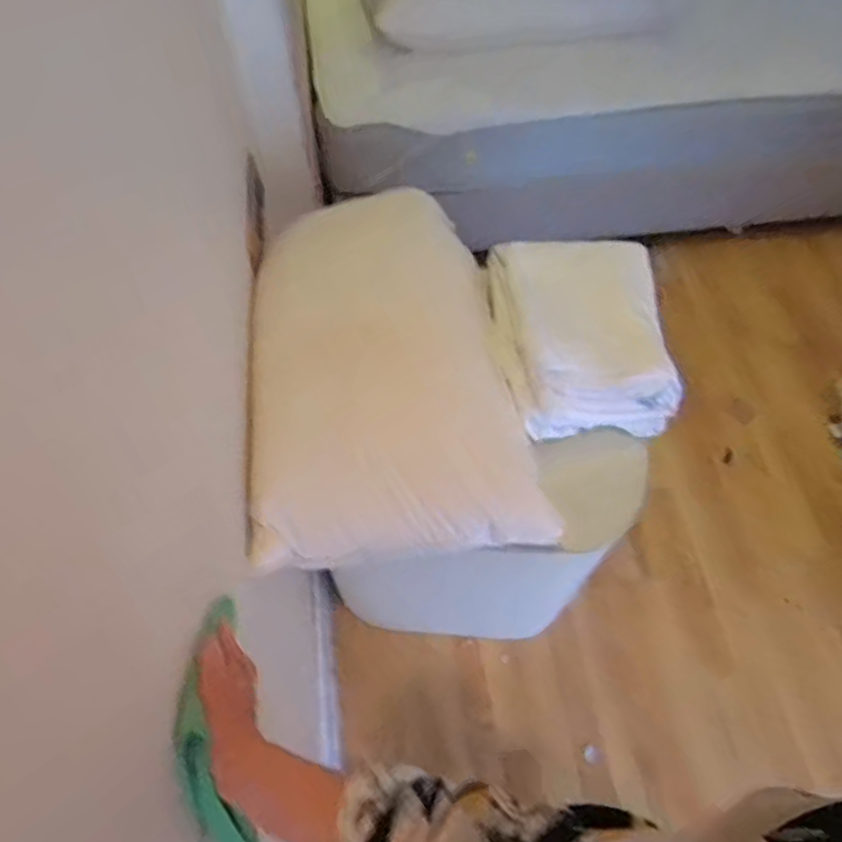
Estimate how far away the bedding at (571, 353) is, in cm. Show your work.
Endpoints: (575, 241), (575, 435)
Real size ≈ 32.0 cm
Size in the image = 435 − 241 = 194 px
Focal length ≈ 640 px
Depth = focal length × real size / size in the image = 640 × 32.0 / 194 = 105.6 cm
